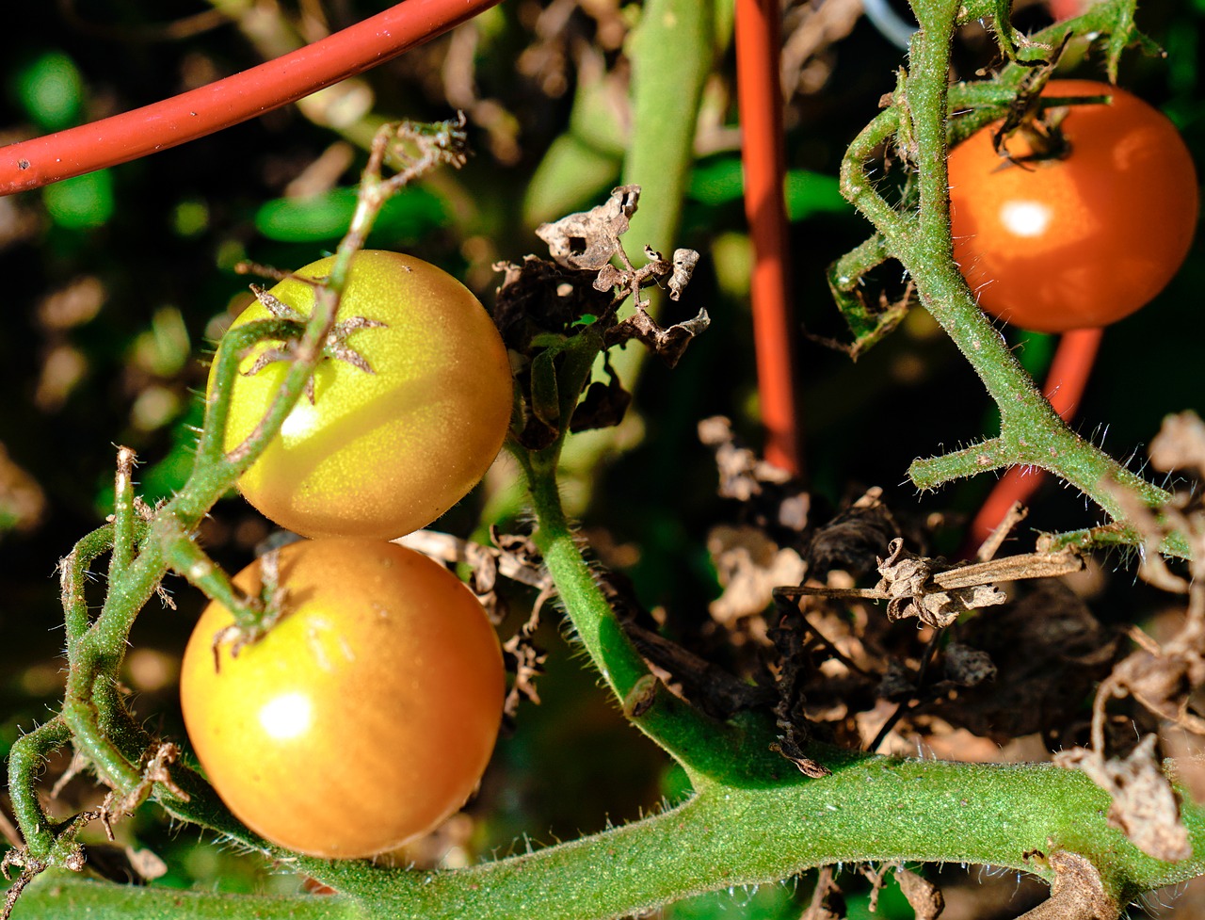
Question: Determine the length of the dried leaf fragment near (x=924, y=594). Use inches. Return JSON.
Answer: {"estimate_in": 0.5}

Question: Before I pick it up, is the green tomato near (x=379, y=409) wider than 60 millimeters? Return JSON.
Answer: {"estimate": false}

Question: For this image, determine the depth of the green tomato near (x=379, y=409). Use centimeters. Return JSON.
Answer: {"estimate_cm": 15.7}

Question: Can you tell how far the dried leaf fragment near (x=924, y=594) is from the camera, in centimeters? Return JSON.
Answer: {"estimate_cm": 17.2}

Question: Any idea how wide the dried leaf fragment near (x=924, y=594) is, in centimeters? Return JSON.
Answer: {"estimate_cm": 0.7}

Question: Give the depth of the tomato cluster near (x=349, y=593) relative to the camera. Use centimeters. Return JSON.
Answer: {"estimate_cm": 15.4}

